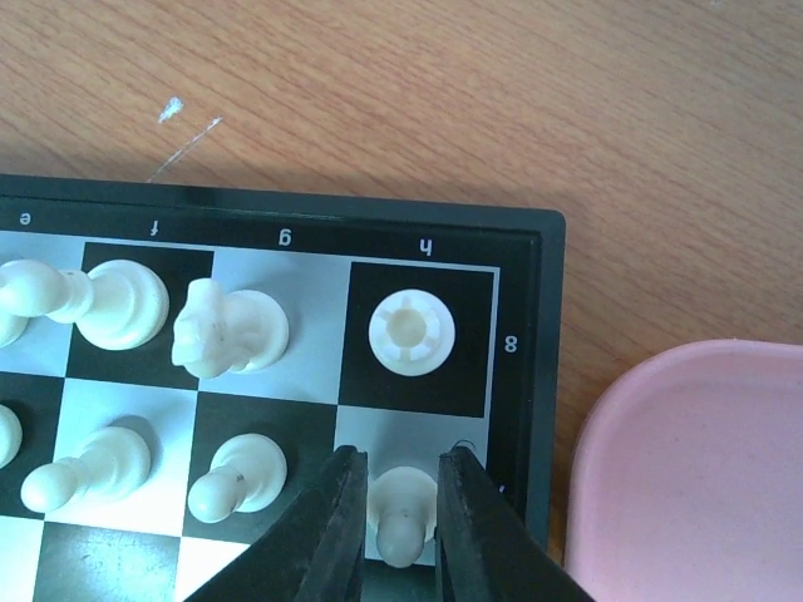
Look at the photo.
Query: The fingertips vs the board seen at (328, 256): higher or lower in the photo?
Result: Lower.
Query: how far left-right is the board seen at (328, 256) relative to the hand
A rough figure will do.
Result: 2 centimeters to the left.
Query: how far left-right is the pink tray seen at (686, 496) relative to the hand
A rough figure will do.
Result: 7 centimeters to the right.
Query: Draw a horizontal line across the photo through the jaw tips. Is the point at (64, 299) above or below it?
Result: Above.
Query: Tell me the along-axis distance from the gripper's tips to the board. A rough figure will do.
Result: 3 centimeters.
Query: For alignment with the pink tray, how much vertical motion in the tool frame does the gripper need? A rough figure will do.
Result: 2 centimeters down.
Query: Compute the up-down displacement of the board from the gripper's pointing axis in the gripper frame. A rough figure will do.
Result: 3 centimeters up.
